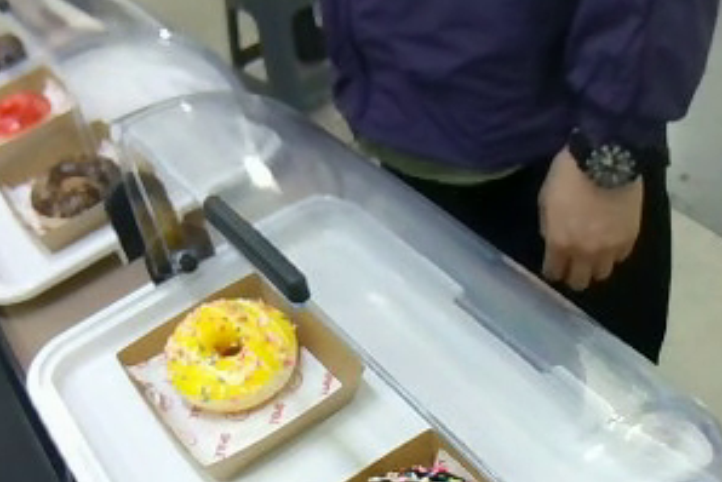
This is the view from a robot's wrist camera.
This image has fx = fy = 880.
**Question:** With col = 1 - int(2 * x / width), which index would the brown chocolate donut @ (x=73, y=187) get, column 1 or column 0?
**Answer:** Column 1.

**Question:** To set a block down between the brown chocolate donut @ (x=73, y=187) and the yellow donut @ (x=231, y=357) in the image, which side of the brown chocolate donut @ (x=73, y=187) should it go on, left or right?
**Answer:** Right.

